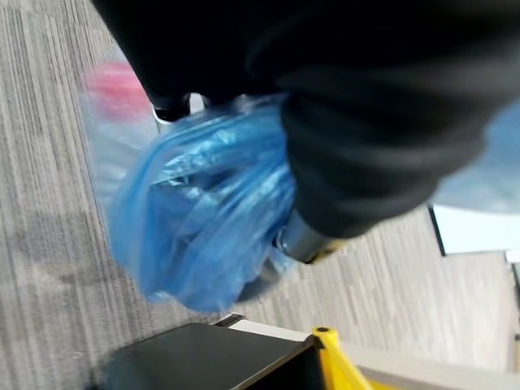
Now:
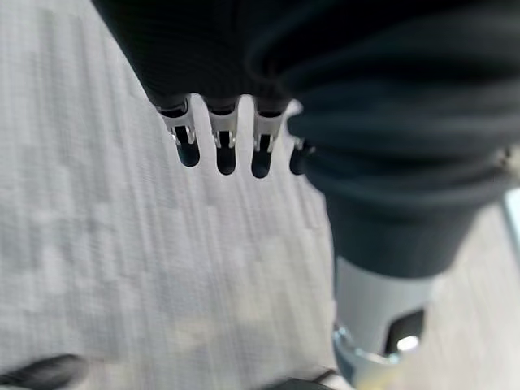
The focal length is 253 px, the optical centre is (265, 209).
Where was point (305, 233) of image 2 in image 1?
hidden
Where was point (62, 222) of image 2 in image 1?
out of view
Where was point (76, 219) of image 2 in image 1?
out of view
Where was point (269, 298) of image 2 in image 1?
hidden
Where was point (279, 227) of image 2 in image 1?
hidden
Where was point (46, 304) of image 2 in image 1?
out of view
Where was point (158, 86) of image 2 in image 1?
on the gripper
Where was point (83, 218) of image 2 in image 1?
out of view
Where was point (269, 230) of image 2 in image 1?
hidden
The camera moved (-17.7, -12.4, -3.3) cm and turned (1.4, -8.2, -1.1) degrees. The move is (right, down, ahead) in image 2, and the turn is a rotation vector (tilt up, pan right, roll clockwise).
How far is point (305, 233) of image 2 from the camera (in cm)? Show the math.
Match in image 1: hidden, so can't triangulate
Depth ≈ 75.0 cm
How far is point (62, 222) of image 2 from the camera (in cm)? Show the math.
Match in image 1: out of view, so can't triangulate
Depth ≈ 45.9 cm
